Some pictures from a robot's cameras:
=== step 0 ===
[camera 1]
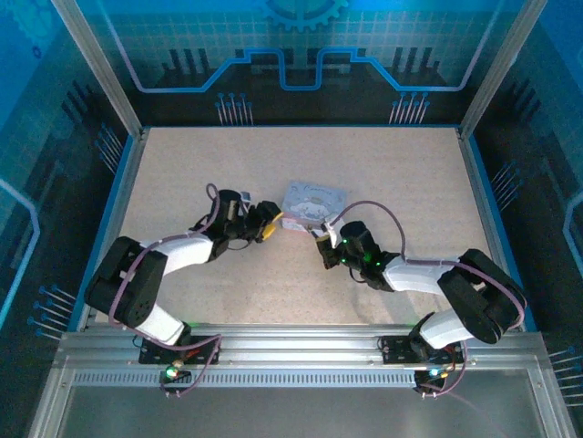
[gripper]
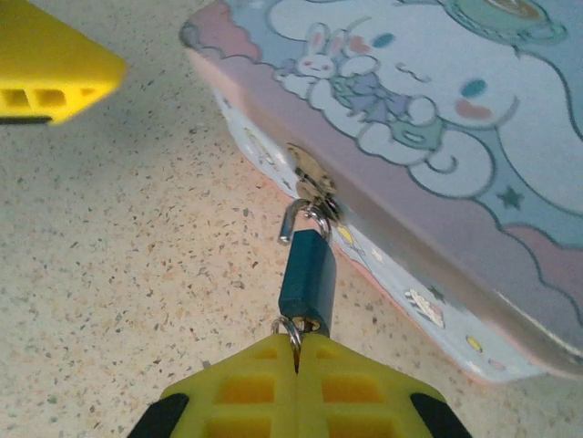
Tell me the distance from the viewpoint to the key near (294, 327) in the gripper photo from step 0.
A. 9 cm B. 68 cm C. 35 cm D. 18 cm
A. 9 cm
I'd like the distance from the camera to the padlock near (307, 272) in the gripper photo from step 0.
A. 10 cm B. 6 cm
A. 10 cm
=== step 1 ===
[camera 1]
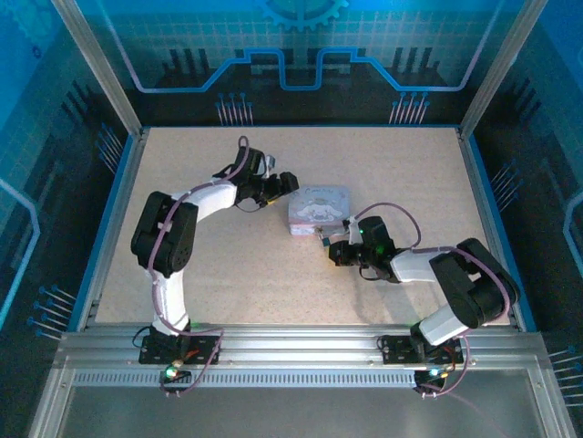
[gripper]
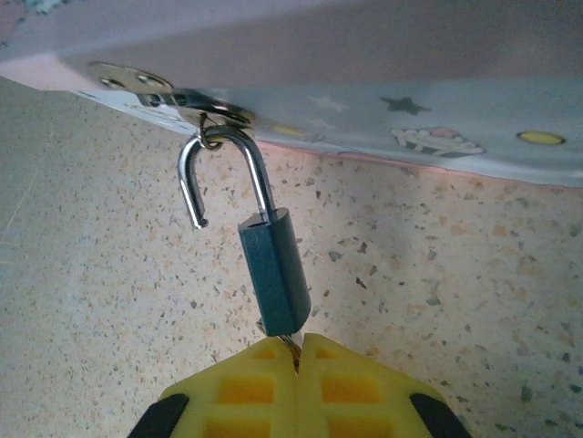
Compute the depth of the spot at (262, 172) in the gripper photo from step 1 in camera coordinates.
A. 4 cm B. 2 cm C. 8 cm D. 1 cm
C. 8 cm
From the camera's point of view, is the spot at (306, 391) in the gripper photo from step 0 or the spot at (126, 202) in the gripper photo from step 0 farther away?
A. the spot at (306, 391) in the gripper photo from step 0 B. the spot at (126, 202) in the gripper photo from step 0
B. the spot at (126, 202) in the gripper photo from step 0
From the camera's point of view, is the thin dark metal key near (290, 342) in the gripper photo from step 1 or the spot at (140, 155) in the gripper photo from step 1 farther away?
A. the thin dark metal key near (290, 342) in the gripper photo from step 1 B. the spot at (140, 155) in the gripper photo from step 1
B. the spot at (140, 155) in the gripper photo from step 1
